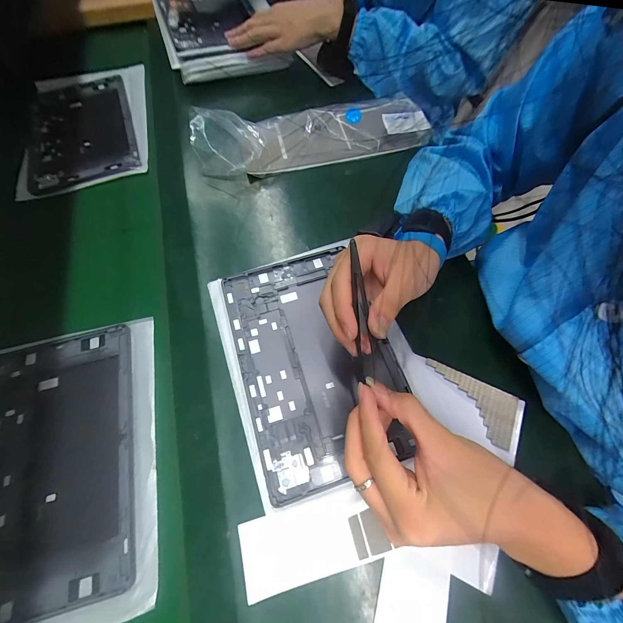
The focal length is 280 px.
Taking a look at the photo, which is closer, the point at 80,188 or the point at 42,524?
the point at 42,524

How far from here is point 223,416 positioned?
295 mm

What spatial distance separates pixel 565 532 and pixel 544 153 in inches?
14.02

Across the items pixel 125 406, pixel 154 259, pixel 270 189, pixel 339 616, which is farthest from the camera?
pixel 270 189

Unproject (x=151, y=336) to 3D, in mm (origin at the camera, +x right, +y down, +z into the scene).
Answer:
(-186, 29, 331)

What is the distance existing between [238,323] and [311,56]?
42.9 cm

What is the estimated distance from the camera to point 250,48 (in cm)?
42.5

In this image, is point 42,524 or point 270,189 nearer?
point 42,524

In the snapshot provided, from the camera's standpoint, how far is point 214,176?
0.414 meters

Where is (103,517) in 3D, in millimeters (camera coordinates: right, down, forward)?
(-191, 189, 260)

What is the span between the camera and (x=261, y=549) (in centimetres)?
24.6

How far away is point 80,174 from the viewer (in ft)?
1.397

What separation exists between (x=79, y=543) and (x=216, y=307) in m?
0.247

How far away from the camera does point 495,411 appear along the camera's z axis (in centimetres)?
29.5

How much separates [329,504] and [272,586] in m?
0.075

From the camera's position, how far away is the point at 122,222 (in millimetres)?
399

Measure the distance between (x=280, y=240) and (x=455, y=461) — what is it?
30.7 centimetres

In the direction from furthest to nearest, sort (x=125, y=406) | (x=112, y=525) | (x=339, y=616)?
1. (x=125, y=406)
2. (x=112, y=525)
3. (x=339, y=616)

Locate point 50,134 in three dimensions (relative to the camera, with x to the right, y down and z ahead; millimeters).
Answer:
(-426, -289, 467)

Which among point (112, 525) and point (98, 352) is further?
point (98, 352)

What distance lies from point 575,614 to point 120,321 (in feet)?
1.625

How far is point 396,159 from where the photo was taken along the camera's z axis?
42.0 cm

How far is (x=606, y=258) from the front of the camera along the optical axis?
0.228 meters
